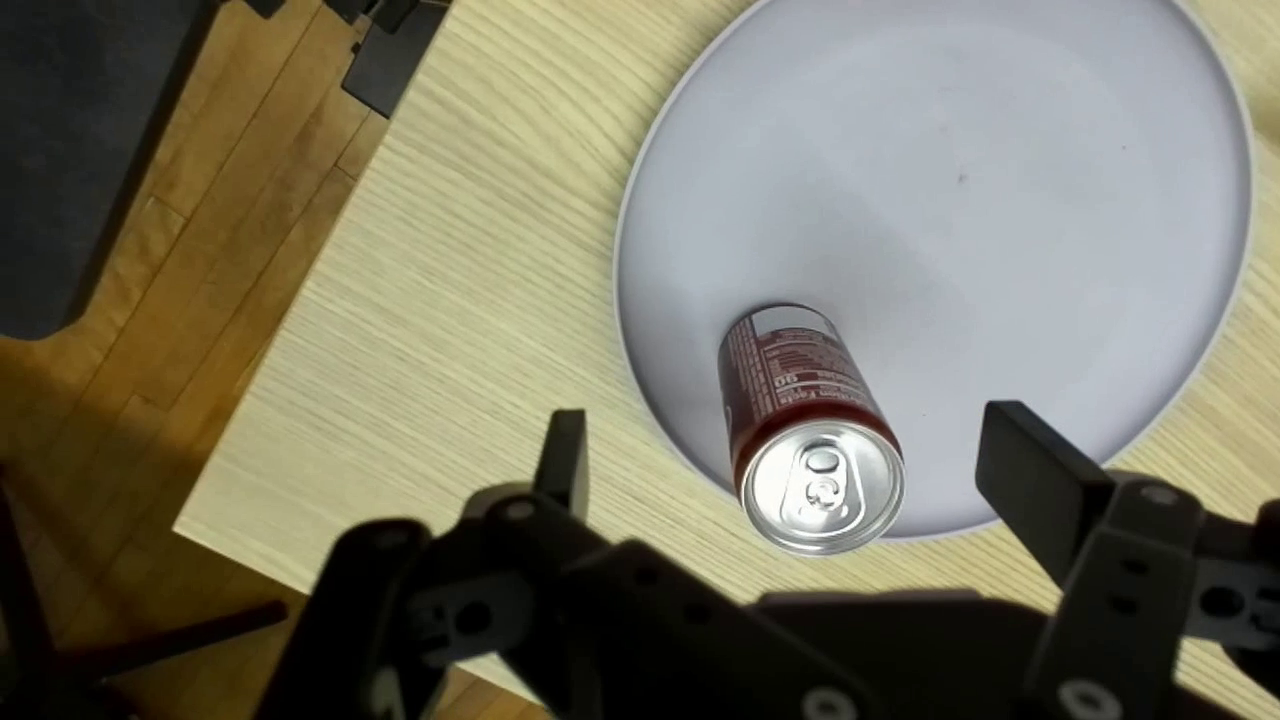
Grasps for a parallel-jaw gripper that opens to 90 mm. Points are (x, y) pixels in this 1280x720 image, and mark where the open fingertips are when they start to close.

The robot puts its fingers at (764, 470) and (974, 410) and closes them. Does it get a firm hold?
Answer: No

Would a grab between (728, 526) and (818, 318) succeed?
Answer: Yes

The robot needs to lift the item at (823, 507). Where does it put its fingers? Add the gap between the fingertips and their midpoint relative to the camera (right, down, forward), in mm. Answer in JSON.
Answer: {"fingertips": [[704, 473], [908, 403]], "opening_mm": 78, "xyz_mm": [57, 32, 266]}

